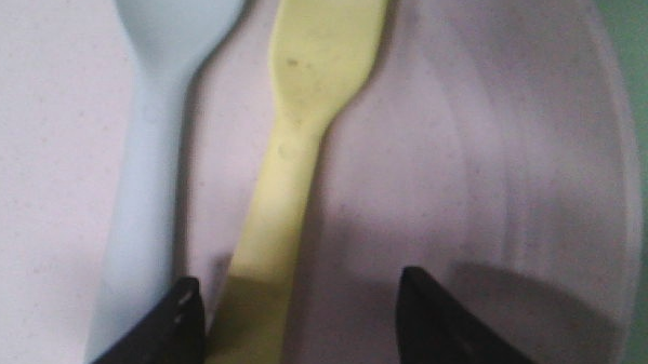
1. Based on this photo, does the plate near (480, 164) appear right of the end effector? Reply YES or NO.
YES
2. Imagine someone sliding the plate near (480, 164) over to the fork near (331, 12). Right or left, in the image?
left
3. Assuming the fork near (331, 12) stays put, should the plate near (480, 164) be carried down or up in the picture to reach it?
up
